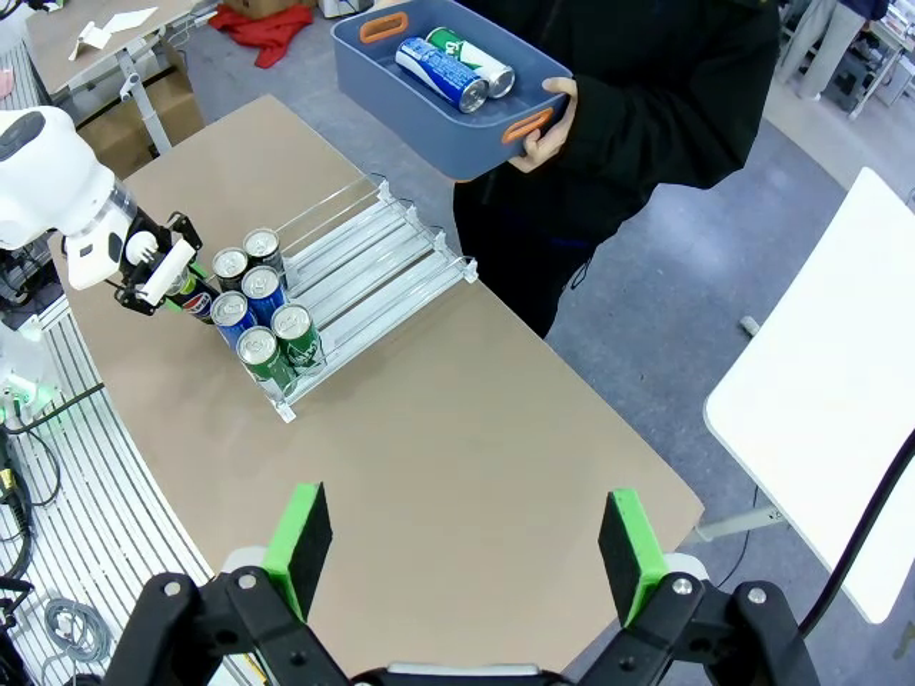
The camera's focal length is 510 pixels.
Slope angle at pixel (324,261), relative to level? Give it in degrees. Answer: 1
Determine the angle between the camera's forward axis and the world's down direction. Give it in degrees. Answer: 26
